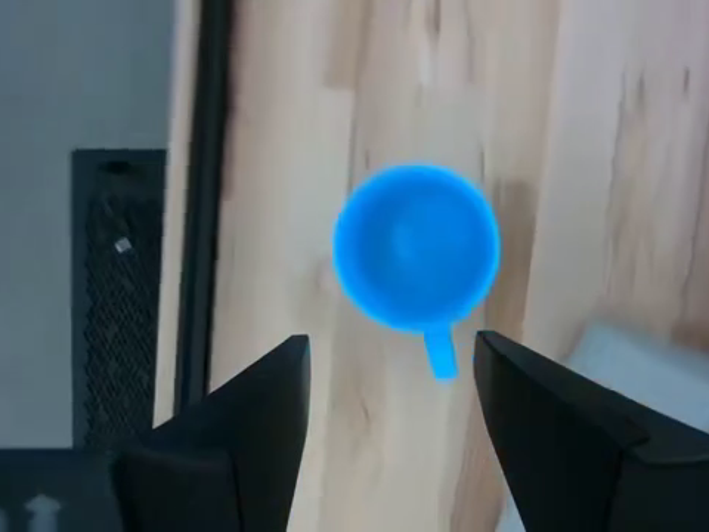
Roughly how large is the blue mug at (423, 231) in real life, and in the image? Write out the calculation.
True span ≈ 8.7 cm
Edges: (385, 324), (449, 168)
Span in pixels = √((449 − 385)² + (324 − 168)²) = 169 px
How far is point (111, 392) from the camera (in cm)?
64.7
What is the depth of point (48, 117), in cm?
133.5
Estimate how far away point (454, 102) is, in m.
0.330
